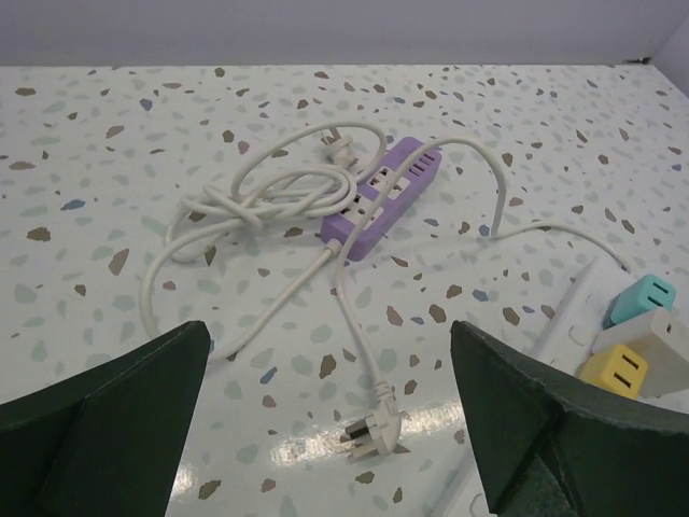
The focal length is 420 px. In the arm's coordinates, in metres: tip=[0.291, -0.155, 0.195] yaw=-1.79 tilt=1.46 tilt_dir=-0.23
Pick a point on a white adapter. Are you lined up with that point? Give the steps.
White adapter: at (654, 334)
Going straight down, the gripper lands at: (302, 446)
Gap right in the image ≈ 0.234 m
Gap up in the image ≈ 0.060 m
Image right, in the arm's axes = (cos(yaw), sin(yaw)) = (cos(-1.79), sin(-1.79)) = (-0.217, -0.976)
Image up, in the arm's axes = (-sin(yaw), cos(yaw)) = (0.976, -0.217)
Move = gap right · image right + gap up · image up = 0.234 · (-0.217, -0.976) + 0.060 · (0.976, -0.217) = (0.008, -0.241) m
Target = tip + move = (0.291, -0.155) + (0.008, -0.241) = (0.299, -0.396) m
Distance to move = √(0.008² + (-0.241)²) = 0.241 m
Lined up (within 0.02 m)? 0.241 ≥ 0.02, so no
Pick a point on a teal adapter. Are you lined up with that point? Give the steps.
Teal adapter: at (651, 293)
Going straight down, the gripper lands at: (302, 446)
Gap right in the image ≈ 0.264 m
Gap up in the image ≈ 0.104 m
Image right, in the arm's axes = (cos(yaw), sin(yaw)) = (cos(-1.79), sin(-1.79)) = (-0.217, -0.976)
Image up, in the arm's axes = (-sin(yaw), cos(yaw)) = (0.976, -0.217)
Move = gap right · image right + gap up · image up = 0.264 · (-0.217, -0.976) + 0.104 · (0.976, -0.217) = (0.044, -0.280) m
Target = tip + move = (0.291, -0.155) + (0.044, -0.280) = (0.335, -0.435) m
Distance to move = √(0.044² + (-0.280)²) = 0.283 m
Lined up (within 0.02 m)? 0.283 ≥ 0.02, so no
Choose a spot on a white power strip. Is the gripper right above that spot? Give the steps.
White power strip: at (563, 347)
Going straight down, the gripper lands at: (302, 446)
Gap right in the image ≈ 0.206 m
Gap up in the image ≈ 0.075 m
Image right, in the arm's axes = (cos(yaw), sin(yaw)) = (cos(-1.79), sin(-1.79)) = (-0.217, -0.976)
Image up, in the arm's axes = (-sin(yaw), cos(yaw)) = (0.976, -0.217)
Move = gap right · image right + gap up · image up = 0.206 · (-0.217, -0.976) + 0.075 · (0.976, -0.217) = (0.028, -0.217) m
Target = tip + move = (0.291, -0.155) + (0.028, -0.217) = (0.319, -0.372) m
Distance to move = √(0.028² + (-0.217)²) = 0.219 m
Lined up (within 0.02 m)? 0.219 ≥ 0.02, so no
